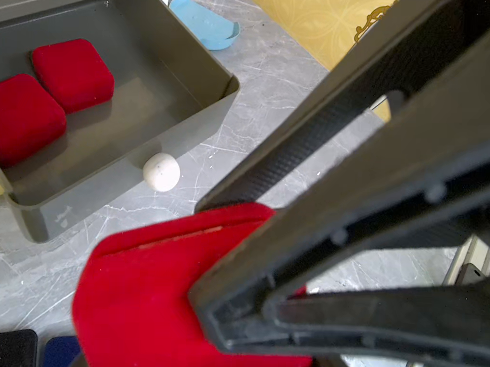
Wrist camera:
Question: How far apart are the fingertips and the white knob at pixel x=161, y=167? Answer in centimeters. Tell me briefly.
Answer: 15.8 centimeters from the fingertips.

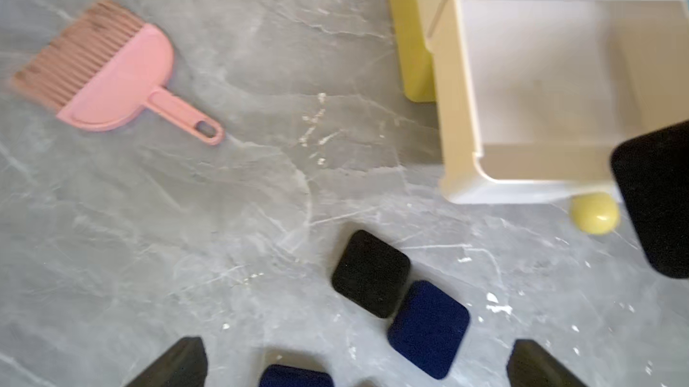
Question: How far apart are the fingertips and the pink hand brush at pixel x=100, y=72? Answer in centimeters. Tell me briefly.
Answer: 35.5 centimeters from the fingertips.

